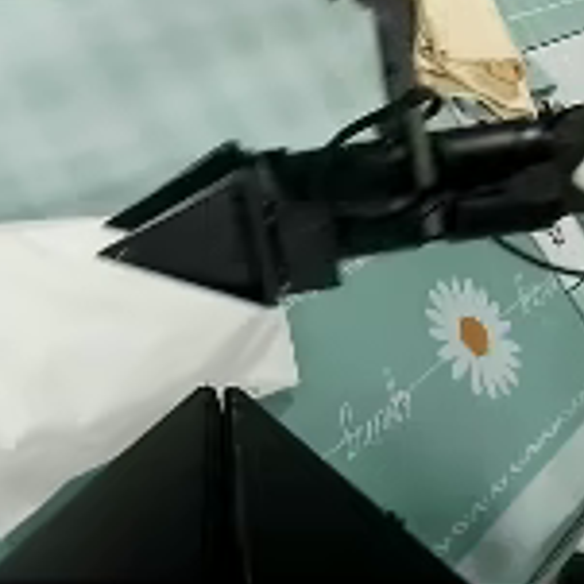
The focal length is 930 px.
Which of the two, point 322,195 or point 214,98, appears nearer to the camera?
point 322,195

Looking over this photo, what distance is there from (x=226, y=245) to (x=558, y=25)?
3.263ft

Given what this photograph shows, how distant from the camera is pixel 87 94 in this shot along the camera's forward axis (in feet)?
2.320

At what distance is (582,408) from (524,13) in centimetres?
57.9

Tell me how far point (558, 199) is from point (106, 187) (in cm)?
34.9

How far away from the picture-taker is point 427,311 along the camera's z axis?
33.40 inches

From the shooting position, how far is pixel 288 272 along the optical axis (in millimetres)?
472

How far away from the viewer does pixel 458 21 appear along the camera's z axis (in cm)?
104.8

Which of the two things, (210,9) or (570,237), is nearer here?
(210,9)

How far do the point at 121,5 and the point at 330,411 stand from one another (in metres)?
0.379

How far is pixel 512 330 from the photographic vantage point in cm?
91.5

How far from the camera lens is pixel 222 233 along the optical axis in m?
0.462

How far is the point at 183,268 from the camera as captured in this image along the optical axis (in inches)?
18.24

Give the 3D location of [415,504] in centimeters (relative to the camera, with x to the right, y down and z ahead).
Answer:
(9.7, 16.7, 73.9)

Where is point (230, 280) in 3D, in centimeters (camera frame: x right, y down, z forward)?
(-3.1, -0.6, 46.9)

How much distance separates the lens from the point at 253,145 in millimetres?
800

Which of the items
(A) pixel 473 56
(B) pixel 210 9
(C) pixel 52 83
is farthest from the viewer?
(A) pixel 473 56

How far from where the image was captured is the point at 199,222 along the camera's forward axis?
0.460m

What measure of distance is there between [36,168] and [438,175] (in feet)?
1.033

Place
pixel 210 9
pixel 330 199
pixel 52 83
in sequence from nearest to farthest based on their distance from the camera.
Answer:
1. pixel 330 199
2. pixel 52 83
3. pixel 210 9

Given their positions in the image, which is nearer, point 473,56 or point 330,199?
point 330,199

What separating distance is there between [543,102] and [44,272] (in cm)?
74.9

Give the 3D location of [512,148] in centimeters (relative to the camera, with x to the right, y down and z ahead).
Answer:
(10.8, -7.0, 46.2)
